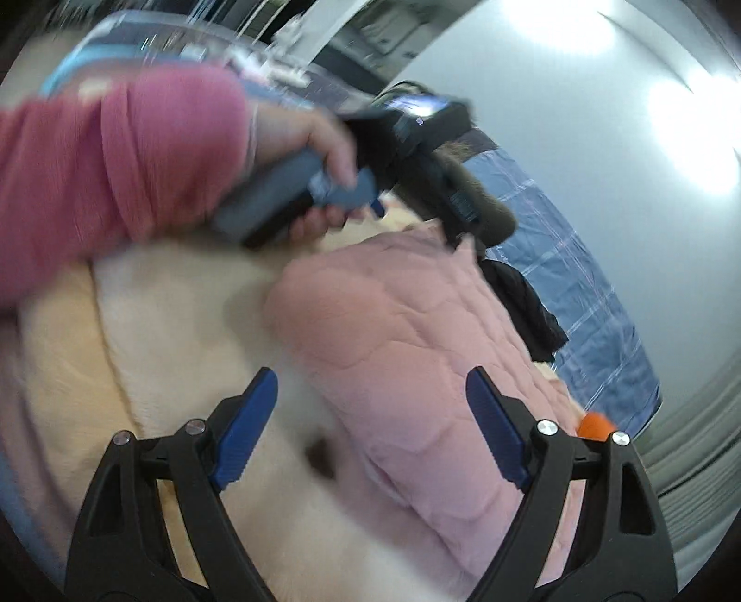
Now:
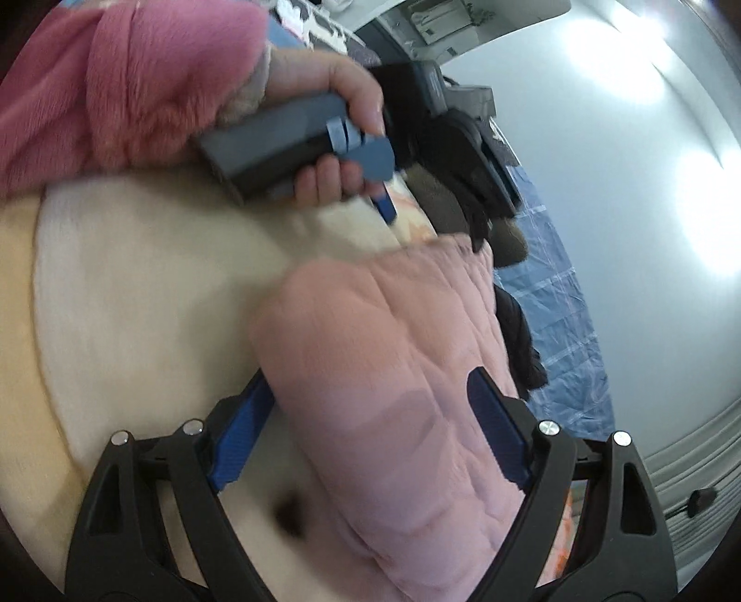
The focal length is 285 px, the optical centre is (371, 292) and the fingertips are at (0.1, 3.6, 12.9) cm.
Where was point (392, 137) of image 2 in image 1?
[370, 161]
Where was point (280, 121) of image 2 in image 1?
[270, 186]
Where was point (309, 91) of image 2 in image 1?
[290, 153]
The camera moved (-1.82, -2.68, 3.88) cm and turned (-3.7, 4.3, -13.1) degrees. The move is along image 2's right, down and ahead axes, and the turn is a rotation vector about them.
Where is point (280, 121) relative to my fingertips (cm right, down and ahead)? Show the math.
Same point in image 1: (270, 186)
Lens distortion: too large to triangulate
Estimated depth ≈ 12.1 cm
Right of the camera ≈ -4.6 cm
Down from the camera ≈ -8.7 cm
From the fingertips = (right, down, depth) - fingertips = (-4.6, -8.7, 12.1) - (0.1, 3.6, 12.9) = (-4.7, -12.3, -0.8) cm
Between the fingers? no
